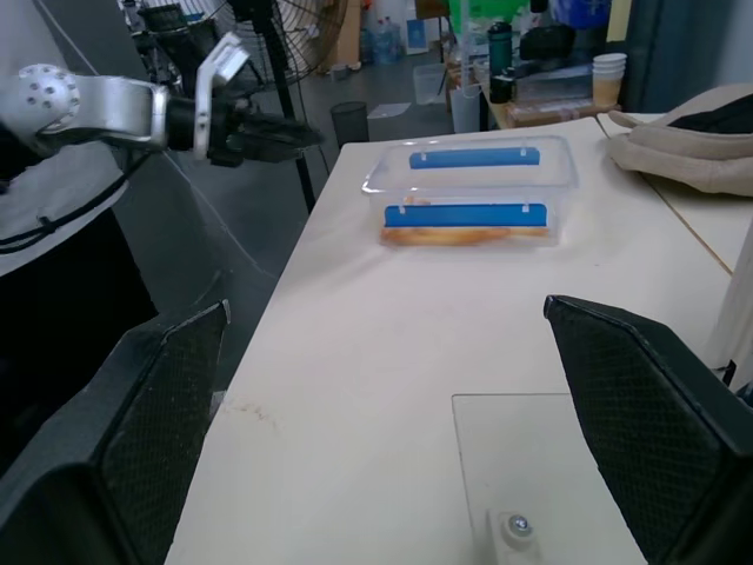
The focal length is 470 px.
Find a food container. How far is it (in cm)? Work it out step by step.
Location: (448, 191)
Opposite edges: (364, 192), (572, 190)
Span in pixels = √((572 - 364)² + (192 - 190)²) = 208 px
Physical span ≈ 17.9 cm
Depth = focal length × physical span / span in pixels = 470 × 17.9 / 208 = 40.4 cm
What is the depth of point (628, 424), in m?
0.07
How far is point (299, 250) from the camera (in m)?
0.48
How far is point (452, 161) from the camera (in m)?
0.50
